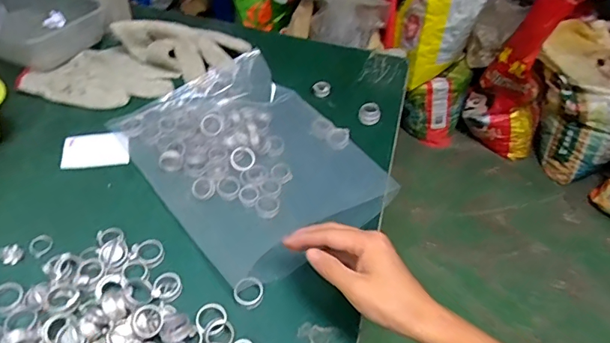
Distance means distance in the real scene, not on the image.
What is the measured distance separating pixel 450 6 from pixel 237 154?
1.204 metres

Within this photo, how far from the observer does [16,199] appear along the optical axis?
0.493m

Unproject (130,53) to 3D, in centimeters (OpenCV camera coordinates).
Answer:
(-25.0, -16.9, 65.8)

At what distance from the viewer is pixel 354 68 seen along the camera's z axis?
2.342 feet

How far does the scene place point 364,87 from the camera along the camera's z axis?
2.206ft

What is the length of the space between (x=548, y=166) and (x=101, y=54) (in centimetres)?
157.7

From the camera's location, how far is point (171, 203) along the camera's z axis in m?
0.489

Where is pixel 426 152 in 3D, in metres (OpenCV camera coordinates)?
(0.441, -0.070, 1.675)

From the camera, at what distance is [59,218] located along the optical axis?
485 millimetres

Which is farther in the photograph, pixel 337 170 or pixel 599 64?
pixel 599 64

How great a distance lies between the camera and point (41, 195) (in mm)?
501

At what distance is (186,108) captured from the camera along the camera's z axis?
0.594 m

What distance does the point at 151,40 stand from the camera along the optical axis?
0.659 m

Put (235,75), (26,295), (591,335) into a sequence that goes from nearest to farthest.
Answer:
1. (26,295)
2. (235,75)
3. (591,335)

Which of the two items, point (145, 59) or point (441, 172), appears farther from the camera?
point (441, 172)

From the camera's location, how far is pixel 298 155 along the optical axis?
21.73 inches

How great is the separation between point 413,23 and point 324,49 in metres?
0.876

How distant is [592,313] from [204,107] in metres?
1.263

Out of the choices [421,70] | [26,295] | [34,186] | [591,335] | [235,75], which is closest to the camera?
[26,295]

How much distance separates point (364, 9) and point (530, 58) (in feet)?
2.182

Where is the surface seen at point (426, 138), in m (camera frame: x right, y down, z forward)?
(0.446, -0.123, 1.696)

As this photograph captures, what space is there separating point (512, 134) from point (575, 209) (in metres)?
0.331
